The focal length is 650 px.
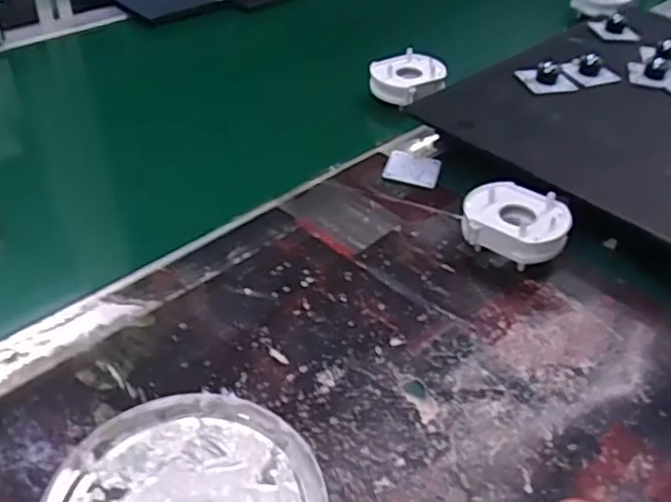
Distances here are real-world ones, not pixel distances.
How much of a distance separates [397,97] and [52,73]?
0.46 metres

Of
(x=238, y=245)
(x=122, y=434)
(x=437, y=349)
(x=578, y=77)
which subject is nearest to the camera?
(x=122, y=434)

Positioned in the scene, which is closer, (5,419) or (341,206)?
(5,419)

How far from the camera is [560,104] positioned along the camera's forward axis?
57.3cm

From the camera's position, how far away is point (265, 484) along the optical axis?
1.059ft

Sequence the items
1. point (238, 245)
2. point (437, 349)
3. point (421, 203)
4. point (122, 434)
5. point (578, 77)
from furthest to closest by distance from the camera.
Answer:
point (578, 77) → point (421, 203) → point (238, 245) → point (437, 349) → point (122, 434)

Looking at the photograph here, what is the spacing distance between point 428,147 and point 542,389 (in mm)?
264

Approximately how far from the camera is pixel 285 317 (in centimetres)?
41.0

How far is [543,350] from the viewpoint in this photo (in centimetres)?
40.3

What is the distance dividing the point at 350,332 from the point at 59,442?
17.3 centimetres

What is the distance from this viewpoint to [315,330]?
0.40 metres

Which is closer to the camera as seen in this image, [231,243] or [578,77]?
[231,243]

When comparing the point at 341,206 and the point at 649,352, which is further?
the point at 341,206

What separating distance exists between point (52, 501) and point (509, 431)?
23.4 centimetres

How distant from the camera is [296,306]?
419mm

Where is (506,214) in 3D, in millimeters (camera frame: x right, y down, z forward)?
(122, -26, 466)

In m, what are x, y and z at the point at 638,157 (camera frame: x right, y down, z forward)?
(0.232, -0.072, 0.499)

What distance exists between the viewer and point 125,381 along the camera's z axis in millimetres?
368

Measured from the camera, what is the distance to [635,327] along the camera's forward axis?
41.8cm

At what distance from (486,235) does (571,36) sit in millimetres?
377

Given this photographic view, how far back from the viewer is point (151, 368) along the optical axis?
0.38 meters

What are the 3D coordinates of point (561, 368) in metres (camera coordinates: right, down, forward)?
(0.136, 0.071, 0.392)

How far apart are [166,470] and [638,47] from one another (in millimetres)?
627
